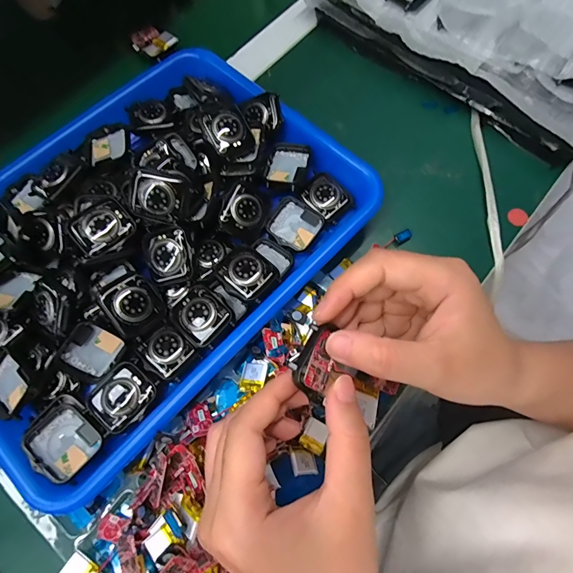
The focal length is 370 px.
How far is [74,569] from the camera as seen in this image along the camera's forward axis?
0.233 meters

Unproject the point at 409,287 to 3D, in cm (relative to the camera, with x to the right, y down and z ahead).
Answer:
(6.0, 0.1, 18.2)

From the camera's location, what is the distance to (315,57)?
1.292 feet

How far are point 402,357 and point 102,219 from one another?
0.219 meters

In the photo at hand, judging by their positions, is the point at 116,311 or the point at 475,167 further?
the point at 475,167

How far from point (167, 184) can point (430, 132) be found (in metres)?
0.257

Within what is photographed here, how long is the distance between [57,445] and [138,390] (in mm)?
63

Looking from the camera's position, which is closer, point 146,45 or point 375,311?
point 375,311

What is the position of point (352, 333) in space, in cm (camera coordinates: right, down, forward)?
(3.2, 2.3, 18.1)

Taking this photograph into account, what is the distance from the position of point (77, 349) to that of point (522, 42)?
419mm

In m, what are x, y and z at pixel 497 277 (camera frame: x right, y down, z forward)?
(0.176, -0.008, 0.309)

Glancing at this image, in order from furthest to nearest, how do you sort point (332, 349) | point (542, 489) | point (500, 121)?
point (500, 121) > point (542, 489) > point (332, 349)

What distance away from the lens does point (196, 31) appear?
100.7 cm

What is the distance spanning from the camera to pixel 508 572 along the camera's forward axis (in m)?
0.203

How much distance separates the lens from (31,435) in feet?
0.784

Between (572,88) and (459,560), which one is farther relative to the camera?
(572,88)

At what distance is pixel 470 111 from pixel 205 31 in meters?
0.915

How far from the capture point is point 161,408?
0.817 ft

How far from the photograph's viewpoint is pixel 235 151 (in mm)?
296

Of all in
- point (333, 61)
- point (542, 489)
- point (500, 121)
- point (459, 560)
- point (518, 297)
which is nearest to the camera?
point (542, 489)

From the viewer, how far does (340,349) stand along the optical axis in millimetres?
181

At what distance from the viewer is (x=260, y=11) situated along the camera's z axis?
0.882 m

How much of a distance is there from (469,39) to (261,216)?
238 millimetres
